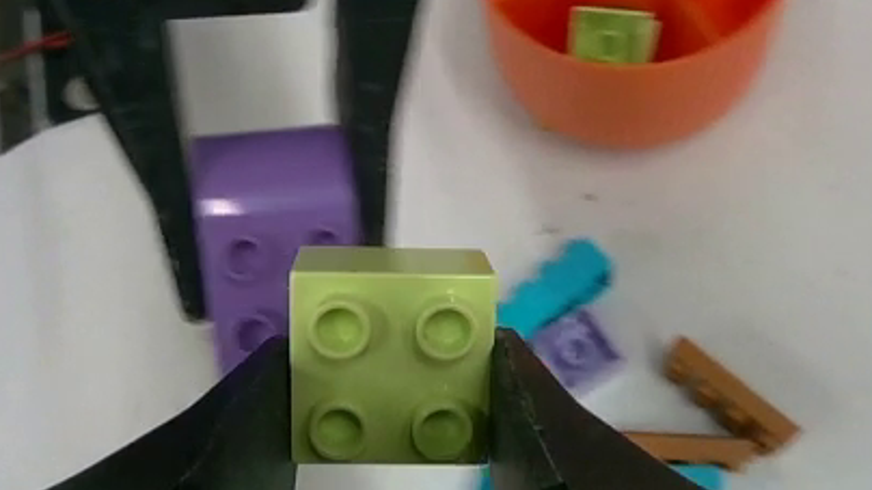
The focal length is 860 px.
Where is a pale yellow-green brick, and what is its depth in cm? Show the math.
Position in the image: (389, 322)
Opposite edges: (290, 353), (489, 357)
Span in the image = √((489 − 290)² + (357 − 353)²) = 199 px
Physical span ≈ 3.1 cm
Depth = focal length × physical span ÷ span in the image = 860 × 3.1 ÷ 199 = 13.4 cm
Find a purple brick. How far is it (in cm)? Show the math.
Position in the image: (275, 191)
Opposite edges: (202, 255), (357, 239)
Span in the image = √((357 − 202)² + (255 − 239)²) = 156 px
Physical span ≈ 3.1 cm
Depth = focal length × physical span ÷ span in the image = 860 × 3.1 ÷ 156 = 17.1 cm
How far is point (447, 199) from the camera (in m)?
0.461
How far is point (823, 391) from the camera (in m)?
0.389
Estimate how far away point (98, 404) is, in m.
0.448
